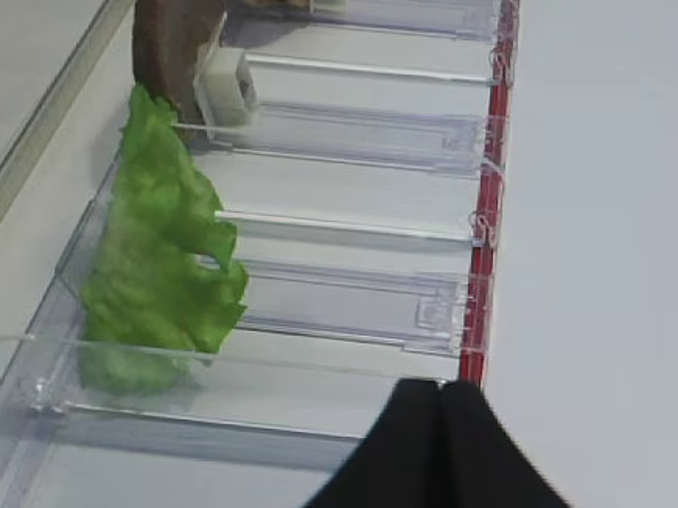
(1) Is the red strip at x=490, y=212 on the left or right of the gripper as seen in the photo?
Solution: Right.
(2) How far forward, along the gripper's axis, is the red strip at x=490, y=212 from the tips of the jaws?
Solution: 25.3 centimeters.
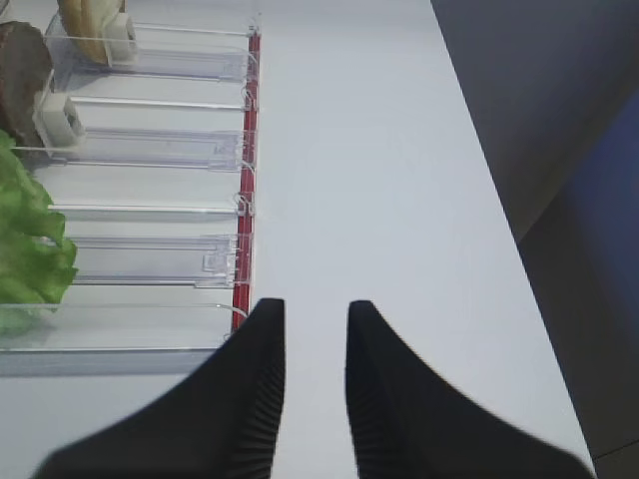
(3) Is the dark patty at x=18, y=65 on the left or right of the gripper as seen in the photo?
Solution: Left.
(4) How far forward, along the gripper's axis, is the red strip at x=247, y=191 from the tips of the jaws?
Solution: 25.2 centimeters.
